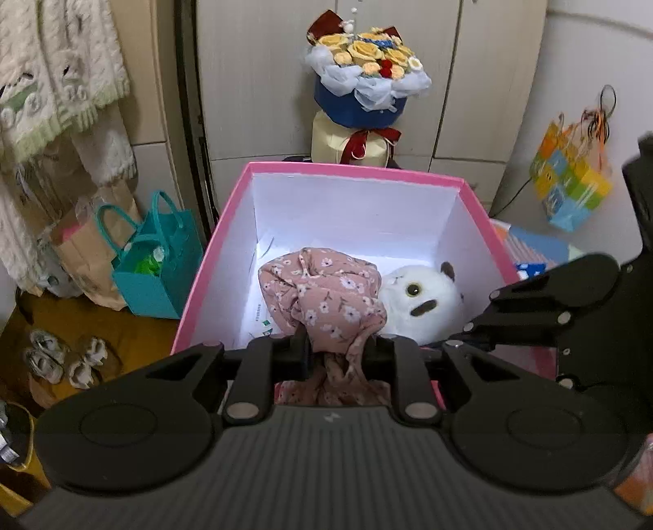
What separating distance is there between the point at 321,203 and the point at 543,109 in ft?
3.239

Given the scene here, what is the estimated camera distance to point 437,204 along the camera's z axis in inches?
11.11

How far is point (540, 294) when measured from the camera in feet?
0.449

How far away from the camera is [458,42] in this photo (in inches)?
26.40

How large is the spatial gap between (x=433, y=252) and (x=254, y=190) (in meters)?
0.199

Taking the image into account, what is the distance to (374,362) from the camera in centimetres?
9.6

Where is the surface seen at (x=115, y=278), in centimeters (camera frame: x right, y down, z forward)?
(-57.5, 7.3, 66.7)

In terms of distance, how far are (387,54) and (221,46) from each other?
1.402 ft

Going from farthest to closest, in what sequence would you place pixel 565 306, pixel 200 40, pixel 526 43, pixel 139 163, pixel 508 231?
1. pixel 139 163
2. pixel 526 43
3. pixel 200 40
4. pixel 508 231
5. pixel 565 306

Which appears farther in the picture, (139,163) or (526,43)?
(139,163)

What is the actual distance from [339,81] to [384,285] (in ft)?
1.388

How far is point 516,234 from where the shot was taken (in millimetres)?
422

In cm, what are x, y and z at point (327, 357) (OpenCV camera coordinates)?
(-0.1, 4.2, 11.6)

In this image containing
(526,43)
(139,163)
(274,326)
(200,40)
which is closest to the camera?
(274,326)

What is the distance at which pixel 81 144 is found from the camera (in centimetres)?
65.9

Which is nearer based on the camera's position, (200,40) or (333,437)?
(333,437)

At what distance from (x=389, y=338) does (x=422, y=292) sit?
0.119m

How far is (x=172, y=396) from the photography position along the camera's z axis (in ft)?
0.198

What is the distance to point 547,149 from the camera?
68.9 centimetres

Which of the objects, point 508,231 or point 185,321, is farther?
point 508,231

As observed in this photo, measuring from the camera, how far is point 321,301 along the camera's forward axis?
0.118 m

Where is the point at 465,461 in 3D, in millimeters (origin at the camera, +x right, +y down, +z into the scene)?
(26, 40, 43)

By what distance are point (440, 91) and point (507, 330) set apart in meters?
0.859
